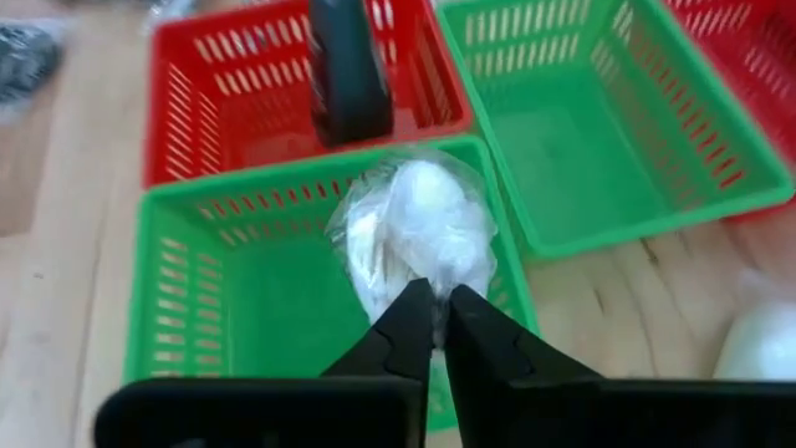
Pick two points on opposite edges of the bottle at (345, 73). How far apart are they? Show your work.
Real size ≈ 3.2 cm
Opposite edges: (313, 74), (385, 72)
Apparent size = √((385 − 313)² + (74 − 72)²) = 72 px
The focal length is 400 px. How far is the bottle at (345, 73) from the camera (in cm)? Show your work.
Distance from the camera = focal length × real size ÷ apparent size = 400 × 3.2 ÷ 72 = 17.8 cm
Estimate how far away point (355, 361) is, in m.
0.063
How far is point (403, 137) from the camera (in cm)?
18.6
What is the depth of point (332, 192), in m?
0.198
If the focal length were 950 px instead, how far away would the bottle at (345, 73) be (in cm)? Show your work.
Distance from the camera = focal length × real size ÷ apparent size = 950 × 3.2 ÷ 72 = 42.2 cm
